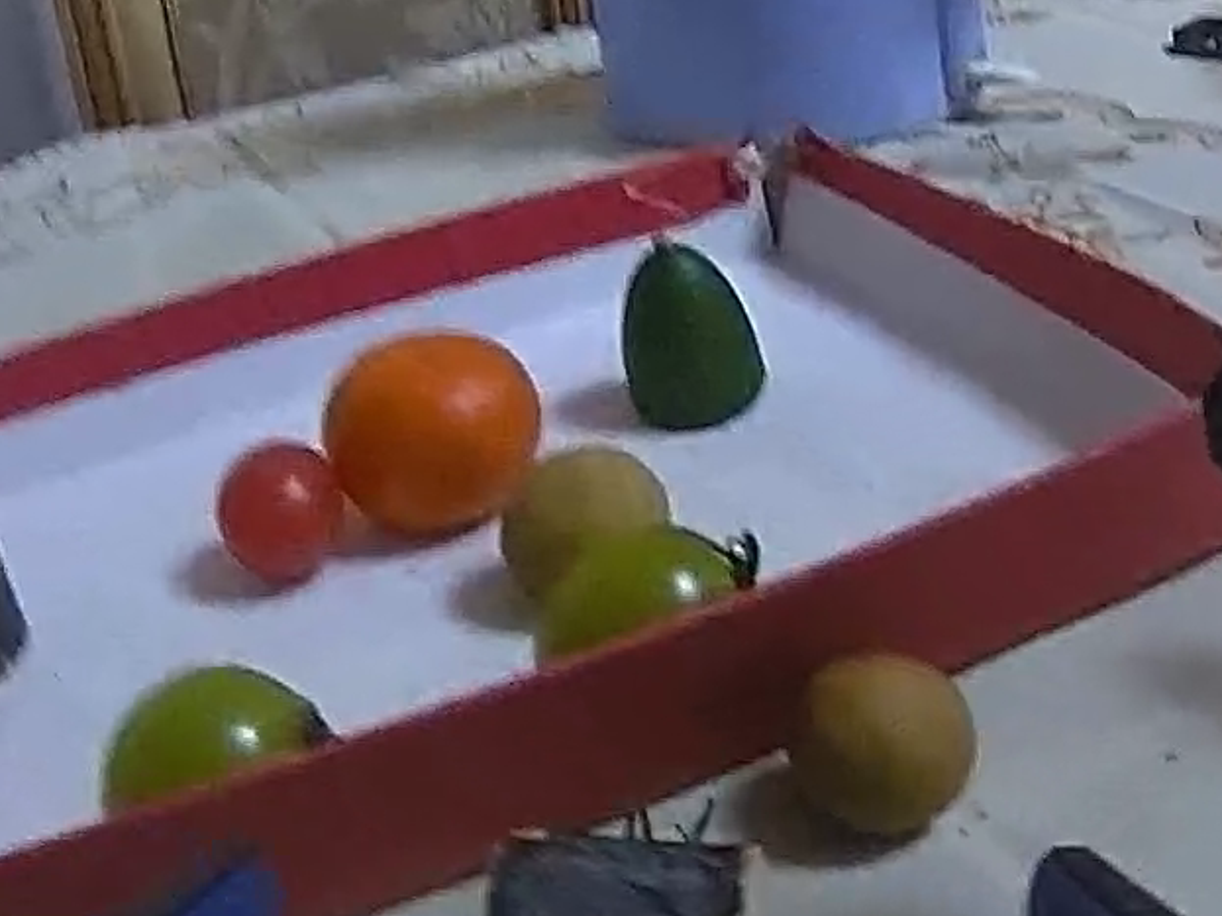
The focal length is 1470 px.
Prompt: If one arm comes in from the left edge of the photo and another from the right, which arm is nearer to the red tomato at (279, 505), right or left?
Response: left

Prompt: The red tomato at (279, 505) sits toward which compass direction, east or west, if this photo was taken with the camera level and looking north?
Response: west

Prompt: If the robot must leave behind whichever item appears nearer the bottom of the photo, which of the red tomato at (279, 505) or the dark green fruit at (693, 363) does it take?
Response: the dark green fruit

Prompt: In top-left-origin pixel coordinates, would checking whether the y of the dark green fruit at (693, 363) exceeds the y of the red tomato at (279, 505) return true?
Response: no

